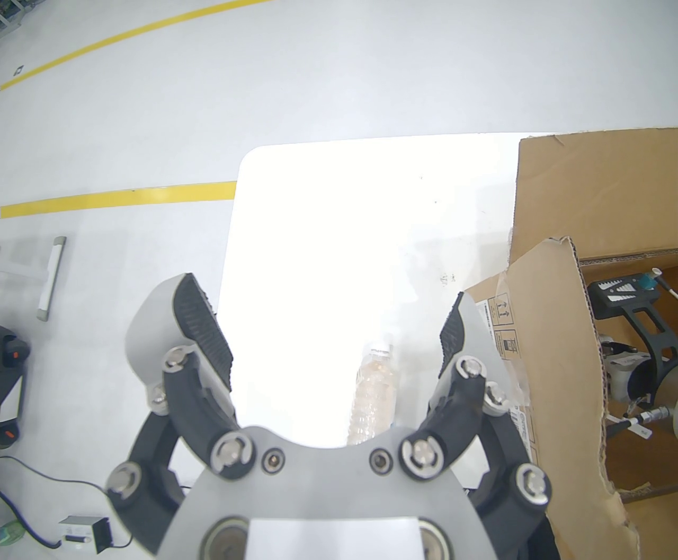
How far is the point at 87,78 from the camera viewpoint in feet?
5.364

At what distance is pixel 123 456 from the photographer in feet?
3.529

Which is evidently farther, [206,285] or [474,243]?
[206,285]

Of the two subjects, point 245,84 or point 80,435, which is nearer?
point 80,435

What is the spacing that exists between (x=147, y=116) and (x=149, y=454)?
6.604 feet

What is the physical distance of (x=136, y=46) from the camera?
5.303 ft

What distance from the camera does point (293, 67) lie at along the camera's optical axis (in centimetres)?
134.3

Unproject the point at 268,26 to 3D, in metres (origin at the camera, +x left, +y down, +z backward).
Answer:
(0.365, -1.558, -1.442)

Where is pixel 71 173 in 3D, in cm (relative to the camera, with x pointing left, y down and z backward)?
(160.2, -67.9, -145.4)

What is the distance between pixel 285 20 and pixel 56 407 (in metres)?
2.502

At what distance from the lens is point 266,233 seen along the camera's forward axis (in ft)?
1.616

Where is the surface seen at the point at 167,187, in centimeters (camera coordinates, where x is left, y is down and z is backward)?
(86.1, -50.6, -131.5)

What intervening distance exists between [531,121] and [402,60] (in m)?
0.695

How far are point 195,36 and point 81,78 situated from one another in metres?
0.965

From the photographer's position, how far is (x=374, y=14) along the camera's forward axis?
1337mm

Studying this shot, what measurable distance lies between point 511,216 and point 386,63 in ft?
4.299

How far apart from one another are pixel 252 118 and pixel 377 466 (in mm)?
1607

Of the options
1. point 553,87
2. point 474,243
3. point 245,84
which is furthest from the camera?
point 245,84

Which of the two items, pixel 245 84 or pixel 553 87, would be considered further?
pixel 245 84

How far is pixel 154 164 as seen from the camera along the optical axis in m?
1.356

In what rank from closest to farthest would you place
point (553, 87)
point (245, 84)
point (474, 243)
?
point (474, 243) → point (553, 87) → point (245, 84)

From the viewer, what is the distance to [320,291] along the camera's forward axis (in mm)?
452

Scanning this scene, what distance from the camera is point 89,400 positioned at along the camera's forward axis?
115.1cm
